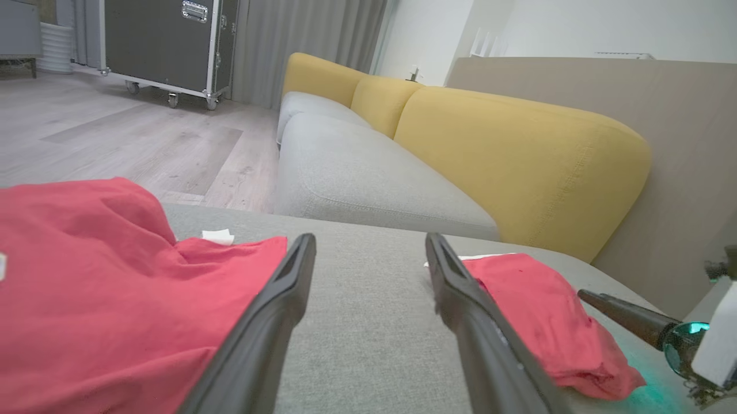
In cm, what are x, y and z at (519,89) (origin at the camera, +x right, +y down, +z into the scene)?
(66.4, -57.9, 122.5)

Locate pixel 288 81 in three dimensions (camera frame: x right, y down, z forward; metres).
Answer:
(-0.709, -1.230, 2.469)

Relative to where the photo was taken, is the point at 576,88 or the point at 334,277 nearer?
the point at 334,277

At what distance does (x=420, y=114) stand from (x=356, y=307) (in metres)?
1.308

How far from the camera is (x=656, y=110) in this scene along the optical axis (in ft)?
2.459

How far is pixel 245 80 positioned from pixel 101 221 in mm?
3459

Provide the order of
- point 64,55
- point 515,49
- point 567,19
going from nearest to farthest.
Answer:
point 567,19
point 515,49
point 64,55

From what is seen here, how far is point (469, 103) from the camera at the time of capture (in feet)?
3.504

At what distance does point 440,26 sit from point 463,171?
1.475 m

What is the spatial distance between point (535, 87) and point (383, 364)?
1.338 metres

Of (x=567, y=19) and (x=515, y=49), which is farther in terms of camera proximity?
(x=515, y=49)

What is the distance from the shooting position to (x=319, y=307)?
231 millimetres

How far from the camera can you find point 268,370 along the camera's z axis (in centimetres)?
6.2

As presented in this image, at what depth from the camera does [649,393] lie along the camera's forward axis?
0.255 metres

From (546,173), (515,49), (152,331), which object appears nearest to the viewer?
(152,331)

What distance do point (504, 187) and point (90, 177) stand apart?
1.397 meters

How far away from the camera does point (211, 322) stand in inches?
6.94

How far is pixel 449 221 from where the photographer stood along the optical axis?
67.9 centimetres

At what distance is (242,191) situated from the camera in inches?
47.58

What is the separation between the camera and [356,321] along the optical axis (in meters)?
0.229

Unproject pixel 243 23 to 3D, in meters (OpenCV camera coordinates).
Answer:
(-1.283, -2.015, 2.801)

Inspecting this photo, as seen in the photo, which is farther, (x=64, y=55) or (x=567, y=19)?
(x=64, y=55)

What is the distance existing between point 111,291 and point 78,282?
0.016 metres
